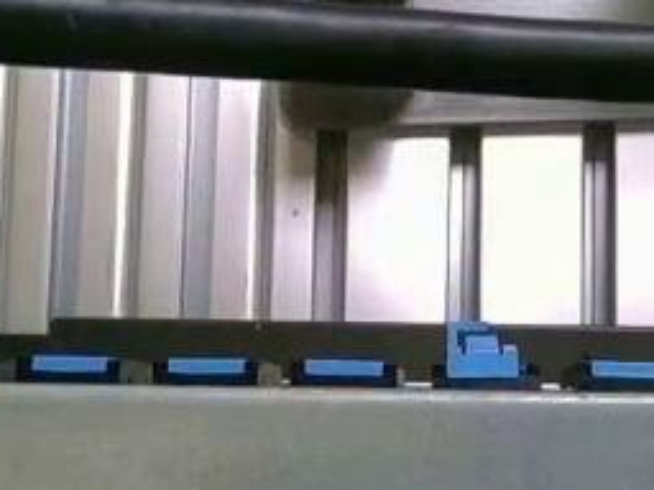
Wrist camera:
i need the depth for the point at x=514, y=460 The point at x=514, y=460 appears at a camera distance of 117mm.
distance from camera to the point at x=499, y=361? The range from the camera to the point at x=499, y=361 is 146mm.
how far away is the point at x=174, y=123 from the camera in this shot The point at x=174, y=123 has a depth from the camera of 307mm.
